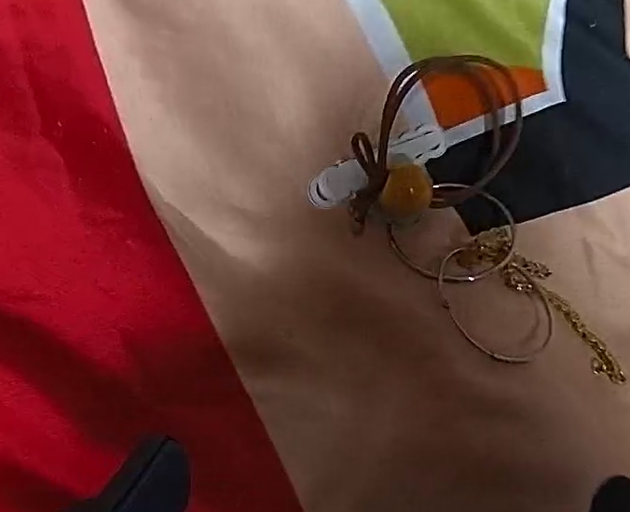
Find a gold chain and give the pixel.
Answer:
(583,332)

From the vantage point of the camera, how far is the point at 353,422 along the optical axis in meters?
0.157

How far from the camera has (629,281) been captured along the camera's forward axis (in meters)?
0.200

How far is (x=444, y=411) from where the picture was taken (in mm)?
154

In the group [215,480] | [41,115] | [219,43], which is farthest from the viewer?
[219,43]

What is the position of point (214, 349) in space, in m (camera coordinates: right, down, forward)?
(-0.030, 0.027, 0.165)

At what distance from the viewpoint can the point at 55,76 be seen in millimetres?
177

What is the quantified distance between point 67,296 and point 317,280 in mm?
79

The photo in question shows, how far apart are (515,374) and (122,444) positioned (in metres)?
0.117

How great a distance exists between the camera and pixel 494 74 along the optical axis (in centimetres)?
20.6

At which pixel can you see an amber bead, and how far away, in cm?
(404,190), 18.2 cm

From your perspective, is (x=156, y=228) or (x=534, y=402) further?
(x=156, y=228)

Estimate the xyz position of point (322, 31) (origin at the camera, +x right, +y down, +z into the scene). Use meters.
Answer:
(0.001, -0.083, 0.200)

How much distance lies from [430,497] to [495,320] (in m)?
0.062

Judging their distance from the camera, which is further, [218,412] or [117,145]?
[117,145]

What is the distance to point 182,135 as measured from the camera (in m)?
0.188

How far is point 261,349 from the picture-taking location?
16.8 centimetres

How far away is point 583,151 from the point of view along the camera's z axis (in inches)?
8.04

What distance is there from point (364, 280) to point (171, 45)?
10.7 centimetres
